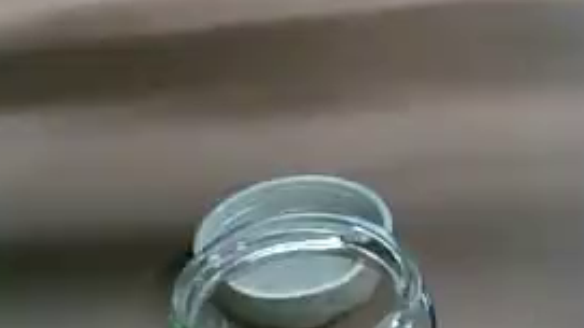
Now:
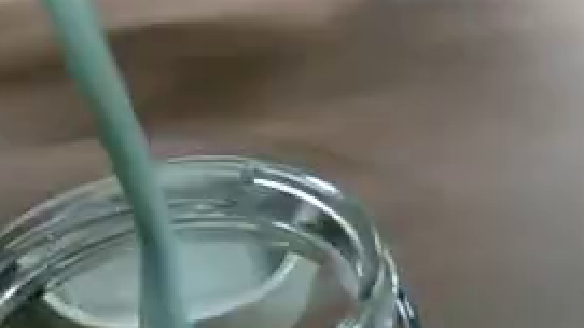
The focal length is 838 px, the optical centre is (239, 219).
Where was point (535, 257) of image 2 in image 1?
[542, 262]
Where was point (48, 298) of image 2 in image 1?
[230, 281]
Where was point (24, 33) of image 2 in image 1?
[175, 40]
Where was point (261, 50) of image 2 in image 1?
[365, 72]
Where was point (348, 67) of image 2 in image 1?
[431, 94]
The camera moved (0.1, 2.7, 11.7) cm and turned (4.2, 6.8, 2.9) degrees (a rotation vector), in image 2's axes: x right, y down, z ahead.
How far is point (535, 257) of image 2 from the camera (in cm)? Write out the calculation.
In image 1: (542, 262)
Lens distortion: small
With the camera's turn undone = (542, 262) rotated by (-4.2, -6.8, -2.9) degrees = (438, 309)
Disparity in x = 438 - 535 = -97 px
Pixels from centre = 438 - 239 = 199 px
Depth = (focal length · move right - pixels from centre · move ahead) / disparity = (838 · 0.1 - 199 · 11.7) / (-97) = (83.8 - 2328.3) / (-97) = -2244.5 / (-97) = 23.1 cm
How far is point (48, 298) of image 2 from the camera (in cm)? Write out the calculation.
In image 1: (230, 281)
Lens distortion: small
With the camera's turn undone = (230, 281) rotated by (-4.2, -6.8, -2.9) degrees = (134, 347)
Disparity in x = 134 - 48 = 86 px
Pixels from centre = 134 - 239 = -105 px
Depth = (focal length · move right - pixels from centre · move ahead) / disparity = (838 · 0.1 - (-105) · 11.7) / 86 = (83.8 - (-1228.5)) / 86 = 1312.3 / 86 = 15.3 cm
